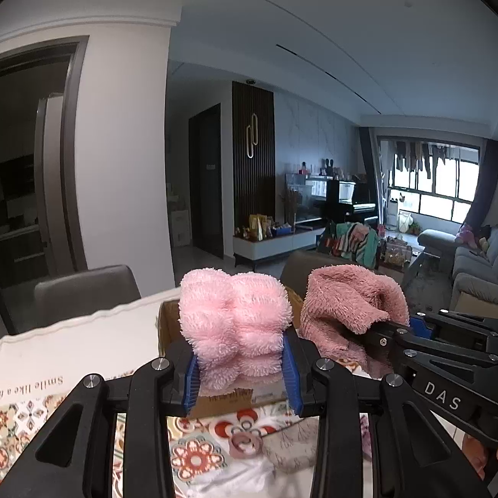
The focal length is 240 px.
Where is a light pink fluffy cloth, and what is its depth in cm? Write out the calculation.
Location: (235, 318)
Endpoints: (182, 334), (289, 324)
Size in pixels = √((289 - 182)² + (334 - 324)²) = 107 px
Real size ≈ 4.7 cm
Depth = focal length · real size / size in pixels = 240 · 4.7 / 107 = 10.5 cm
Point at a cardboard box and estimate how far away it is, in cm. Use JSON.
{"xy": [260, 393], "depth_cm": 31.6}
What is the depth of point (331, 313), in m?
0.137
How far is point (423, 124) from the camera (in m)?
2.713
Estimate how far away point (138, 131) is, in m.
1.189
